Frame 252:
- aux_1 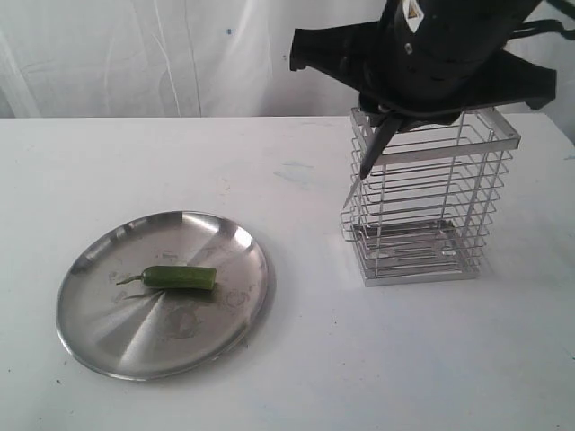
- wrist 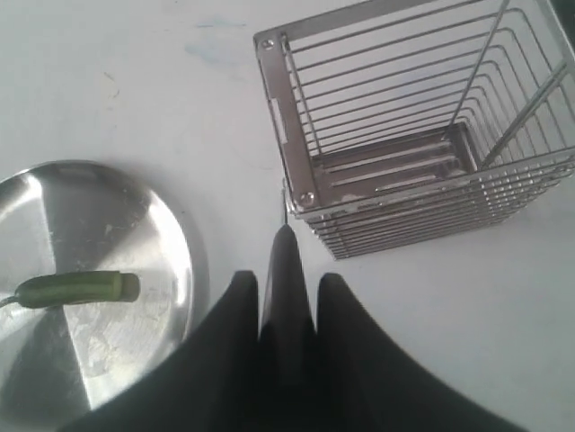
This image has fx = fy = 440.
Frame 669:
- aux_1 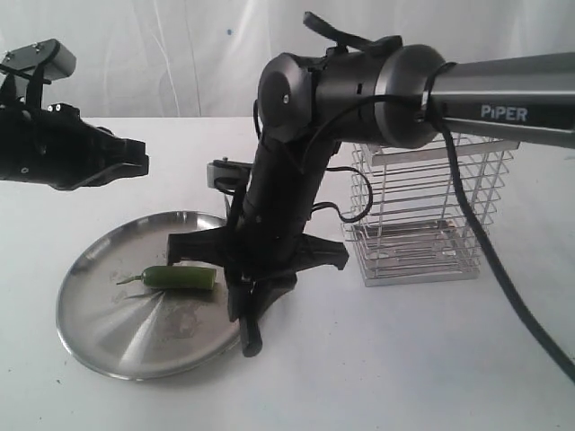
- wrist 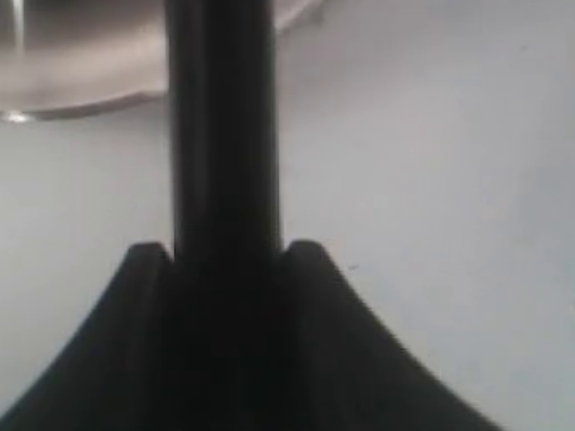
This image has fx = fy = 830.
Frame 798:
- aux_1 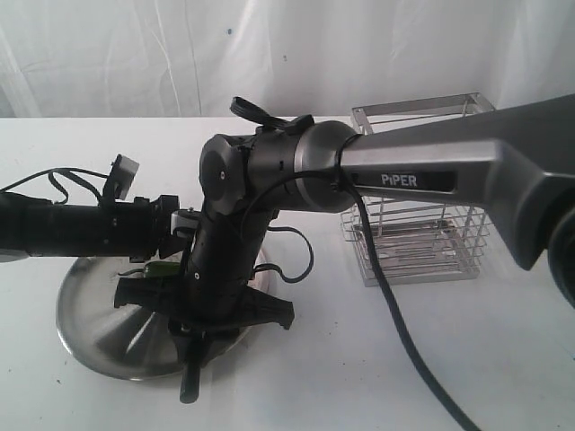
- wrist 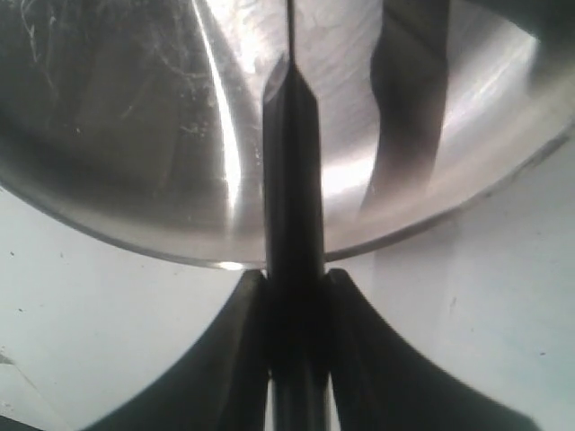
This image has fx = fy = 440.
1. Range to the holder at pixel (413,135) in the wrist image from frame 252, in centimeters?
~43.1 centimetres.
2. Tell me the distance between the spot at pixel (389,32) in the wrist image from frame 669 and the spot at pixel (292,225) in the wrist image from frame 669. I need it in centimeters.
~5.7 centimetres.
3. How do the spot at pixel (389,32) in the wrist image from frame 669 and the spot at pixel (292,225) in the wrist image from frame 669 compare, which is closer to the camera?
The spot at pixel (389,32) in the wrist image from frame 669.
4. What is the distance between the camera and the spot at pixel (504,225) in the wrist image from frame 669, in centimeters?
~20.6 centimetres.
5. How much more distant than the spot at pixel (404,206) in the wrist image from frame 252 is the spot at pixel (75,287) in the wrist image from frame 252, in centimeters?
~13.9 centimetres.
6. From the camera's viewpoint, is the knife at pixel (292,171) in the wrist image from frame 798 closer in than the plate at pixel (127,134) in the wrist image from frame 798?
Yes.
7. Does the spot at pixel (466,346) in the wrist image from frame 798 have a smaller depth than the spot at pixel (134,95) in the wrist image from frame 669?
Yes.
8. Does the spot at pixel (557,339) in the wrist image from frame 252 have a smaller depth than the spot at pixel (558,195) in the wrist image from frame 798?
No.
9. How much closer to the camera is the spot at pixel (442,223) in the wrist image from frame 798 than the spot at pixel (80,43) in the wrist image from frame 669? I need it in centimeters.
5.9 centimetres.
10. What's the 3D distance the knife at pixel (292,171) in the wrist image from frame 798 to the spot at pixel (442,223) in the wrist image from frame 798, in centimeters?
~5.5 centimetres.
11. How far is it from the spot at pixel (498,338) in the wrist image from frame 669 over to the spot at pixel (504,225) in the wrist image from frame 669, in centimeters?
~3.2 centimetres.
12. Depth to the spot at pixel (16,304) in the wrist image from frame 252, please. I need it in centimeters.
~43.0 centimetres.
